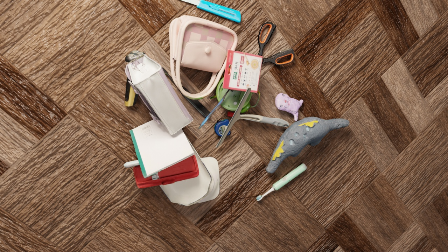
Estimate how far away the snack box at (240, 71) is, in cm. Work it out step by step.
Edge pixels: (245, 52), (239, 90)
True size parallel to the image plane ≈ 11.6 cm
Size in the image = √((245 − 239)² + (90 − 52)²) = 38 px
Focal length ≈ 320 px
Depth = focal length × true size ÷ size in the image = 320 × 11.6 ÷ 38 = 97.7 cm
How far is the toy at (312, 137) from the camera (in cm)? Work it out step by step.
Edge pixels: (266, 170), (347, 119)
True size parallel to the image plane ≈ 34.0 cm
Size in the image = √((347 − 266)² + (170 − 119)²) = 96 px
Depth = focal length × true size ÷ size in the image = 320 × 34.0 ÷ 96 = 113.3 cm
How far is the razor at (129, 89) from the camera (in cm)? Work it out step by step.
Edge pixels: (136, 50), (126, 107)
True size parallel to the image plane ≈ 17.0 cm
Size in the image = √((136 − 126)² + (107 − 50)²) = 58 px
Depth = focal length × true size ÷ size in the image = 320 × 17.0 ÷ 58 = 93.8 cm
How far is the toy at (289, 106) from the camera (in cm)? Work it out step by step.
Edge pixels: (275, 96), (301, 105)
True size parallel to the image plane ≈ 9.5 cm
Size in the image = √((301 − 275)² + (105 − 96)²) = 28 px
Depth = focal length × true size ÷ size in the image = 320 × 9.5 ÷ 28 = 108.6 cm
